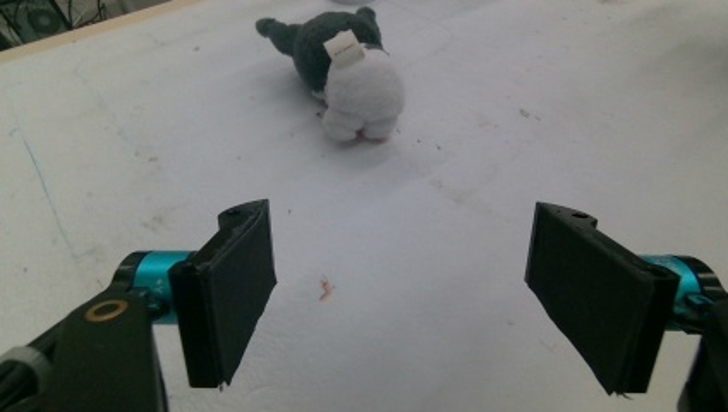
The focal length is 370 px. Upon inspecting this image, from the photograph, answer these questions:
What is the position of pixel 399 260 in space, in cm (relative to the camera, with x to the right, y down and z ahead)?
(1.8, 2.8, 19.1)

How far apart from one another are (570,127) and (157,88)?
1.021 ft

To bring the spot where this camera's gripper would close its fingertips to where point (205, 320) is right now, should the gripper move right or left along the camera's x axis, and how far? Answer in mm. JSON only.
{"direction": "left", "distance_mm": 40}

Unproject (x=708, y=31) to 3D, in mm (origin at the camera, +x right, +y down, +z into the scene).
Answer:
(308, -156, 332)

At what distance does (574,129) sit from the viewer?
252 mm

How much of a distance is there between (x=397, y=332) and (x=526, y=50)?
27.2 cm

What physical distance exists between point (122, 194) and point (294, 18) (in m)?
0.241

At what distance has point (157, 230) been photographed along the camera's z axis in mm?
206

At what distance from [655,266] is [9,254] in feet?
0.908

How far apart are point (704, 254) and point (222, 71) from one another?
1.127 feet

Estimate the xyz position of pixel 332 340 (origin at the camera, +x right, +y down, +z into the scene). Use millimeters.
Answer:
(-14, 60, 166)

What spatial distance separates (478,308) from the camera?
17.4cm

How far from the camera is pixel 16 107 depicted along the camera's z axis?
28.3 cm

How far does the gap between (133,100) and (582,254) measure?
1.042 feet

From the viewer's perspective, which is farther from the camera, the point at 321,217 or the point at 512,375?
the point at 321,217

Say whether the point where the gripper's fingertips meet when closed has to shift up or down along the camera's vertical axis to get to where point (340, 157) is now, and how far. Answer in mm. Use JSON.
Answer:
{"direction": "up", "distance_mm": 39}

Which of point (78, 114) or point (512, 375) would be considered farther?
point (78, 114)

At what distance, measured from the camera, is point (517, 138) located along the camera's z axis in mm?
249

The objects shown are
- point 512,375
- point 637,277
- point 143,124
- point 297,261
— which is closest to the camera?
point 637,277

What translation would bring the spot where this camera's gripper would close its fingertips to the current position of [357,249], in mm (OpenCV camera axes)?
(-13, 15, 82)

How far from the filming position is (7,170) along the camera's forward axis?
0.239 m

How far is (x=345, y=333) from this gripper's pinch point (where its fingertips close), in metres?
0.076

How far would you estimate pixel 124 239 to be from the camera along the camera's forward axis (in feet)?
0.666

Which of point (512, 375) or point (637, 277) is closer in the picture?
point (637, 277)

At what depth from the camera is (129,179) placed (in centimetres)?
23.2

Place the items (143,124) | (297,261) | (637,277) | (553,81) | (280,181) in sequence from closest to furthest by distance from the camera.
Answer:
1. (637,277)
2. (297,261)
3. (280,181)
4. (143,124)
5. (553,81)

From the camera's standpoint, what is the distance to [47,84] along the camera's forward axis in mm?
301
